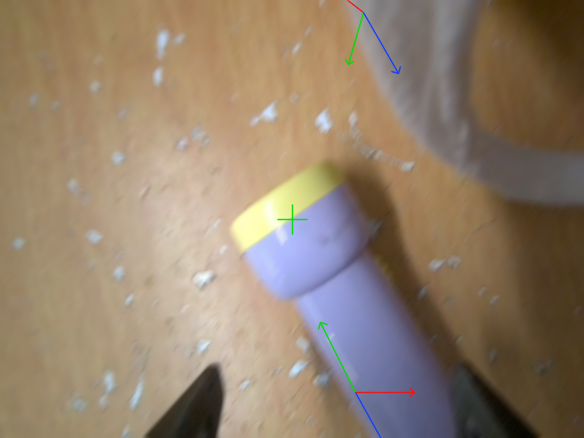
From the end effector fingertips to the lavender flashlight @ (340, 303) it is 1 in.
